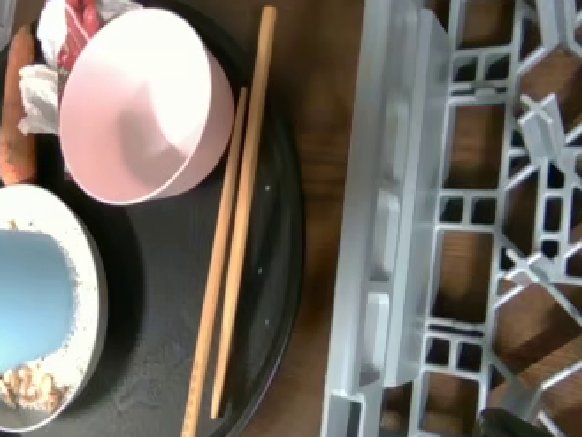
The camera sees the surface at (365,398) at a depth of 226 millimeters.
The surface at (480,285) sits 287 millimeters from the camera.
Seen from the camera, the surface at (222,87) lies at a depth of 321 millimeters.
